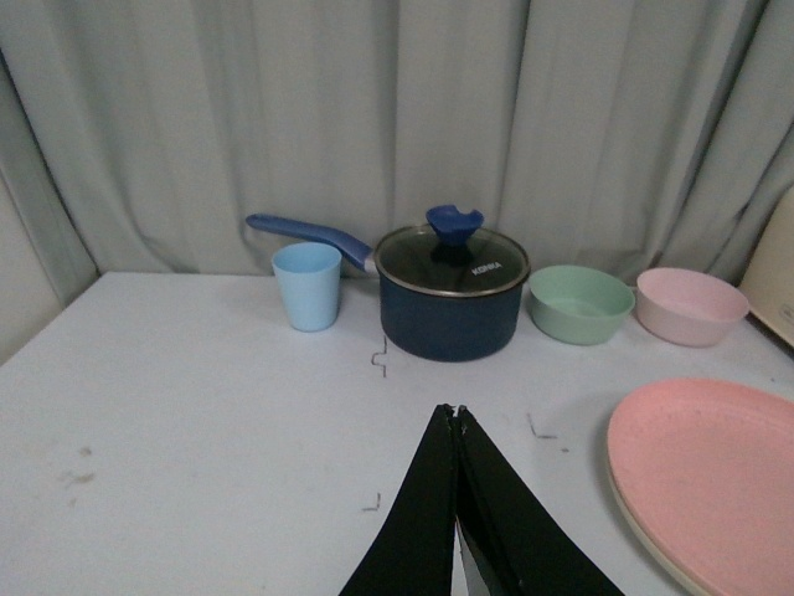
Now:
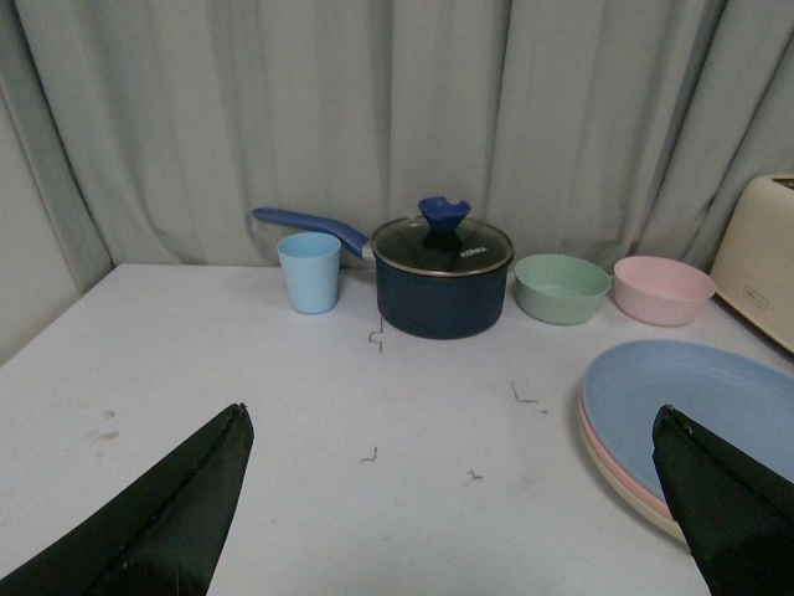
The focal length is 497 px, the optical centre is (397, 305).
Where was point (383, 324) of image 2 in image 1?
[387, 344]
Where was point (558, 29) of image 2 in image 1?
[584, 20]
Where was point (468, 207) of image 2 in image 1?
[480, 218]
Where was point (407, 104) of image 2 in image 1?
[414, 104]
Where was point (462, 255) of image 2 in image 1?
[474, 272]
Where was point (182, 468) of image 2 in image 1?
on the gripper
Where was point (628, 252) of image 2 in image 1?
[652, 262]
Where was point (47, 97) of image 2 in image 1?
[18, 94]
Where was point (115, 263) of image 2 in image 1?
[101, 272]
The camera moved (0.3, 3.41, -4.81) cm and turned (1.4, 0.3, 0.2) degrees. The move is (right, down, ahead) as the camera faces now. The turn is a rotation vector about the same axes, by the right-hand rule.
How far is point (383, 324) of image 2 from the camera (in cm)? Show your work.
Same point in image 1: (387, 344)
Lens distortion: small
Corrected for the turn = (387, 344) rotated by (-1.4, -0.3, -0.2) degrees = (385, 356)
Disparity in y = 356 - 324 = 32 px
Pixels from centre = 356 - 305 = 51 px
Depth = (focal length * move down - pixels from centre * move ahead) / disparity = (497 * 3.41 - 51 * (-4.81)) / 32 = (1694.77 - (-245.31)) / 32 = 1940.08 / 32 = 60.6 cm
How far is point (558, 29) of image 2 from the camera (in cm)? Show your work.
Same point in image 1: (584, 20)
Lens distortion: small
Corrected for the turn = (584, 20) rotated by (-1.4, -0.3, -0.2) degrees = (578, 36)
Disparity in x = 578 - 558 = 20 px
Pixels from centre = 578 - 397 = 181 px
Depth = (focal length * move right - pixels from centre * move ahead) / disparity = (497 * 0.3 - 181 * (-4.81)) / 20 = (149.1 - (-870.61)) / 20 = 1019.71 / 20 = 51.0 cm
